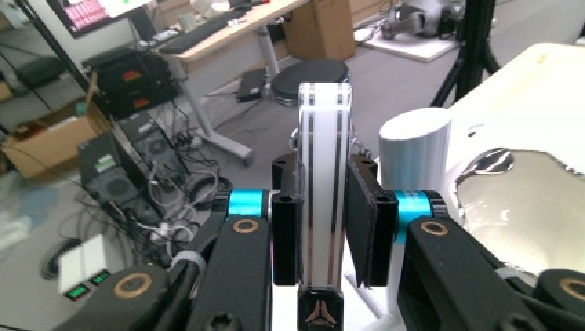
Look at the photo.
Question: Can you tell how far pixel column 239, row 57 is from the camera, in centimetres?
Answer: 196.7 cm

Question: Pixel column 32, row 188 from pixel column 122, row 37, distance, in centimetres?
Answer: 129.7 cm

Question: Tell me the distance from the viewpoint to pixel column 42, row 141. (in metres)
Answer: 1.896 m

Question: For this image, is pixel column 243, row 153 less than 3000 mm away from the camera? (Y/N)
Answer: Y

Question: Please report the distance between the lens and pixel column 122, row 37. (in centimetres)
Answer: 238.4 cm

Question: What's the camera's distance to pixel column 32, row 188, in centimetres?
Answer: 201.0 cm

